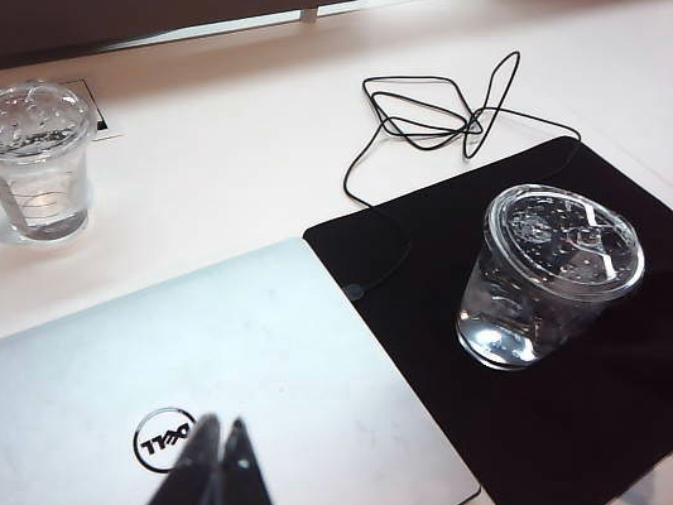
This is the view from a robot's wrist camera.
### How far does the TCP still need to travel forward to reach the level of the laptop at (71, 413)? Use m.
about 0.191 m

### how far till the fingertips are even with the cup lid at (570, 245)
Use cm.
about 24.4 cm

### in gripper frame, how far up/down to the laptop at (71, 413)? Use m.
down 0.210 m

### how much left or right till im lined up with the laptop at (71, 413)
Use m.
left 0.124 m

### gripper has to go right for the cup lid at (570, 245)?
yes

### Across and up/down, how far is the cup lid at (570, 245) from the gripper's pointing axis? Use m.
right 0.190 m; down 0.116 m

